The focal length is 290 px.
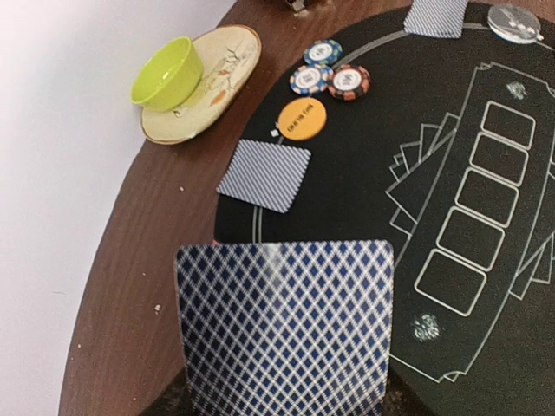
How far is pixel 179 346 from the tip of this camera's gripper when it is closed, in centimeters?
22.0

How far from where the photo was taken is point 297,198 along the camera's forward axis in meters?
0.252

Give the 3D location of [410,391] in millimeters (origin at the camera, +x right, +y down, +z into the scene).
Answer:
(33, 46, 63)

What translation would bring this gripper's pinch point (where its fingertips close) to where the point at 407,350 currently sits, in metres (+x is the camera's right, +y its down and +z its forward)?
(0.085, 0.042, 0.087)

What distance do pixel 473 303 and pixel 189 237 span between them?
0.884 feet

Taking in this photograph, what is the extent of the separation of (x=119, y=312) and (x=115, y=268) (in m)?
0.061

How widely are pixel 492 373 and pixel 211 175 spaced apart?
1.041 ft

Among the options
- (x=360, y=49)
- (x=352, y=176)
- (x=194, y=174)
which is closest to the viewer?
(x=352, y=176)

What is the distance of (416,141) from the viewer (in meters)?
0.219

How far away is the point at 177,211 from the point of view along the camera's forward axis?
12.51 inches

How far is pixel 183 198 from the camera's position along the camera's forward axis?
12.55 inches

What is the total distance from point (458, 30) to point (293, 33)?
0.663 feet

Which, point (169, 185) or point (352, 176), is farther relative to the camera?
point (169, 185)

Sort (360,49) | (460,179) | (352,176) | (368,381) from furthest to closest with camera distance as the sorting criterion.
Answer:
(360,49), (352,176), (460,179), (368,381)

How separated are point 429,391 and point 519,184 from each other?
167 millimetres

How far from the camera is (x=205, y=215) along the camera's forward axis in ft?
0.972

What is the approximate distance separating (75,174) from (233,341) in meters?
0.392

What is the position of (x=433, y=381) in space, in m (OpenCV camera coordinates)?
(0.104, 0.116, 0.165)

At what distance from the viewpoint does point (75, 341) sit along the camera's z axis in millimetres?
356

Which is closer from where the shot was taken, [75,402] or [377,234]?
[377,234]

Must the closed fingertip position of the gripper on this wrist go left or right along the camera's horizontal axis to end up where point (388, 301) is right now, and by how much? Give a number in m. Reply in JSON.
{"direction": "right", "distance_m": 0.025}

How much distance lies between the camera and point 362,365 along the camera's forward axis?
6.6 cm

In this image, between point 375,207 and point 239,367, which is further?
point 375,207

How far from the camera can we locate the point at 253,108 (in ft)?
1.020

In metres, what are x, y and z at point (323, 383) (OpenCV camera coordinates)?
(0.010, 0.043, 0.067)

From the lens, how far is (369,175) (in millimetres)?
230

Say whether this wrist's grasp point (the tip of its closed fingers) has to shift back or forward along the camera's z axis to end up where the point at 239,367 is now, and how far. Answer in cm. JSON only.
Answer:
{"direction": "back", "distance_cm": 2.6}
